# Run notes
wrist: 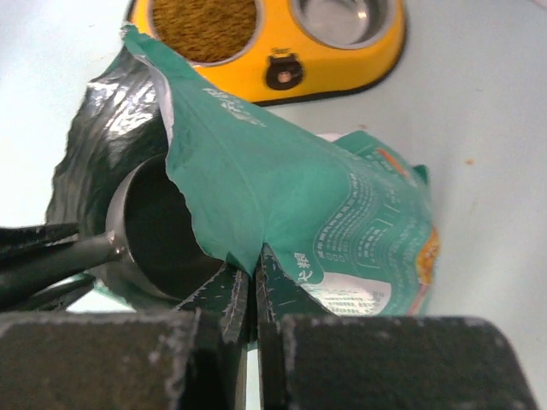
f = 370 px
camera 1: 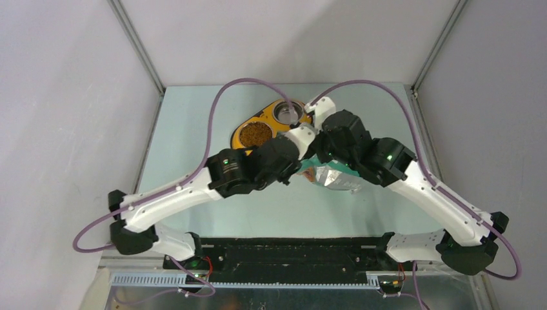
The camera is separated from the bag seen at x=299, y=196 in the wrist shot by 161 mm.
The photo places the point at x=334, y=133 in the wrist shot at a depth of 484 mm.
